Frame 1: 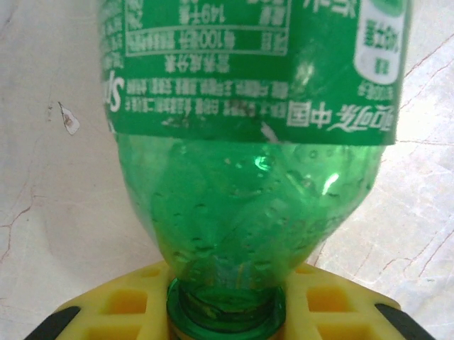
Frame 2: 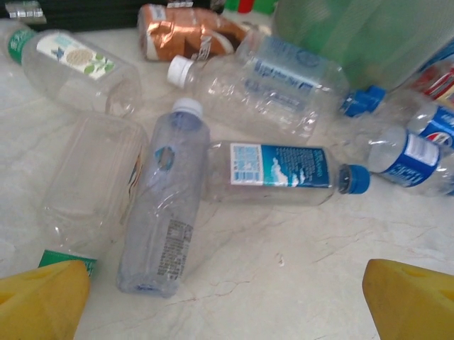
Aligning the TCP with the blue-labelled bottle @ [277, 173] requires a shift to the right.
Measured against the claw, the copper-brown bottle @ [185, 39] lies left.
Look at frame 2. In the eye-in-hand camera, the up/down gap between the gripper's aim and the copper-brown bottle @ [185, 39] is 69 mm up.
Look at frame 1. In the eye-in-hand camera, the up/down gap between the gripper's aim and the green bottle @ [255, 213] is 41 mm up.
